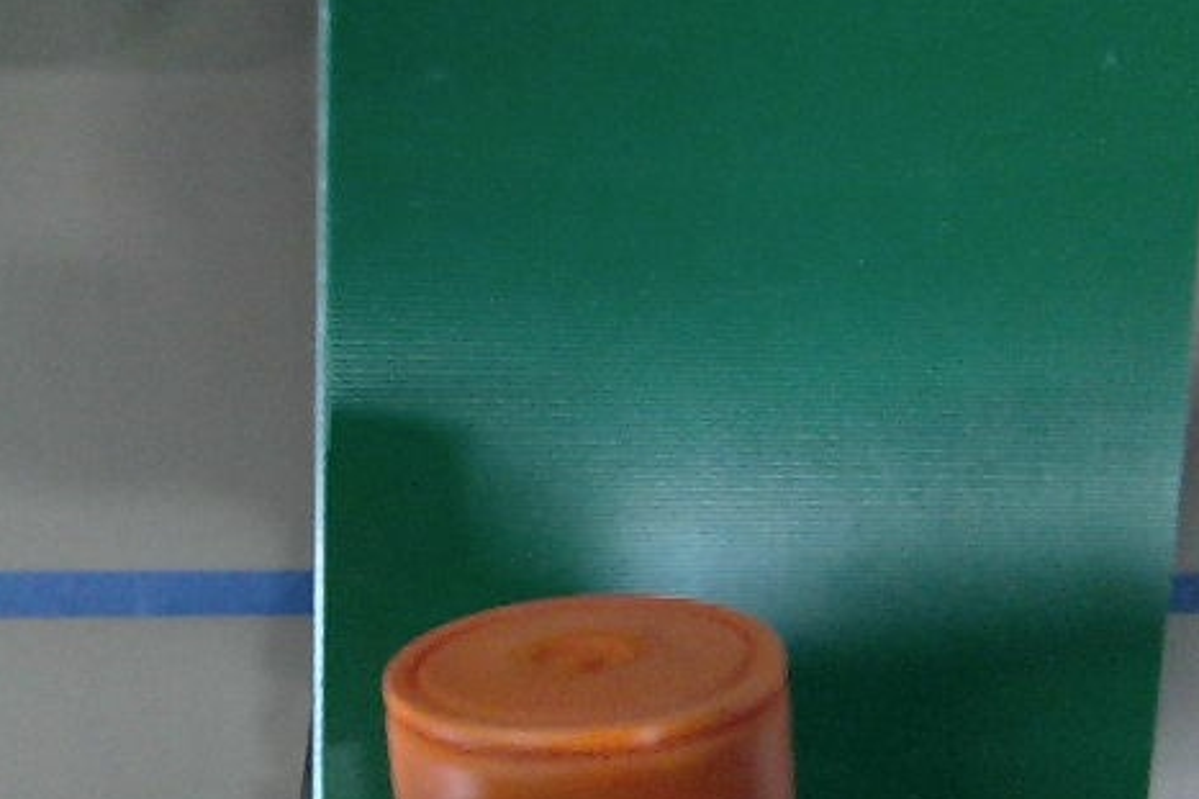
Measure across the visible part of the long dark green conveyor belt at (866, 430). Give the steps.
True size ≈ 14.6 cm
Opposite edges: (323, 424), (1180, 434)
Size in the image = √((1180 - 323)² + (434 - 424)²) = 857 px
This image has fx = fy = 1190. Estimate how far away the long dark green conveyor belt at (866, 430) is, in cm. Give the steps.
Depth = focal length · true size / size in the image = 1190 · 14.6 / 857 = 20.3 cm
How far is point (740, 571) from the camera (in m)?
0.20
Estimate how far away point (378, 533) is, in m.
0.19
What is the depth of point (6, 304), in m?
0.25
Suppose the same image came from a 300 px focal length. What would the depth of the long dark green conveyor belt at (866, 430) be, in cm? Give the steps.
Depth = focal length · true size / size in the image = 300 · 14.6 / 857 = 5.1 cm
